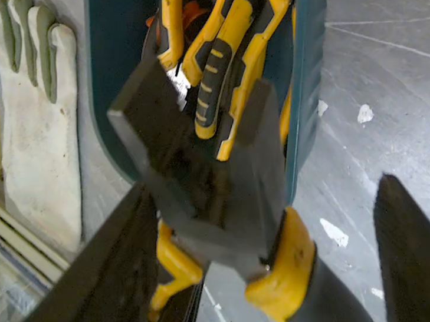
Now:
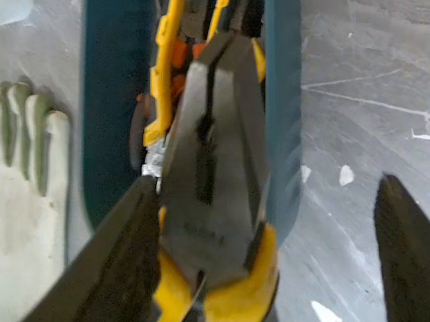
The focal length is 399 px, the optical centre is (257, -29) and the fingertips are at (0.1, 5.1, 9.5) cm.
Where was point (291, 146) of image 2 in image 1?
[311, 86]
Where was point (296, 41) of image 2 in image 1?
out of view
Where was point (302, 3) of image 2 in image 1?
out of view
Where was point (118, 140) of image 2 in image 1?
[128, 61]
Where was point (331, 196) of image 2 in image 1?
[348, 131]
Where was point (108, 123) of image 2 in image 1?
[116, 43]
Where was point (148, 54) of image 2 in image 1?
out of view
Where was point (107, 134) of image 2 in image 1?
[116, 54]
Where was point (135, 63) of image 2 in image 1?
out of view
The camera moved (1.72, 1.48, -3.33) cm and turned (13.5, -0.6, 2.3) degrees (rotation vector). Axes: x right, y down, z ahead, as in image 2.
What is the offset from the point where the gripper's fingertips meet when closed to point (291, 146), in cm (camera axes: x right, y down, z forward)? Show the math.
In image 1: (311, 86)
Lens distortion: small, but non-square pixels can throw off triangulation
Depth by eye ~ 25.1 cm
Right of the camera ~ 2.1 cm
Down from the camera ~ 10.3 cm
Offset = (right, down, depth) - fingertips = (2.1, 10.3, 25.1) - (0.1, 5.1, 9.5) = (2.0, 5.2, 15.6) cm
Is that point where the fingertips would close? no
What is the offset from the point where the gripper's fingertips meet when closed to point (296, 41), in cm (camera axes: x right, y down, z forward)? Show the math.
In image 1: out of view, so can't triangulate
Depth by eye ~ 26.5 cm
Right of the camera ~ 2.6 cm
Down from the camera ~ 4.4 cm
Offset = (right, down, depth) - fingertips = (2.6, 4.4, 26.5) - (0.1, 5.1, 9.5) = (2.5, -0.7, 17.0) cm
Is that point where the fingertips would close? no
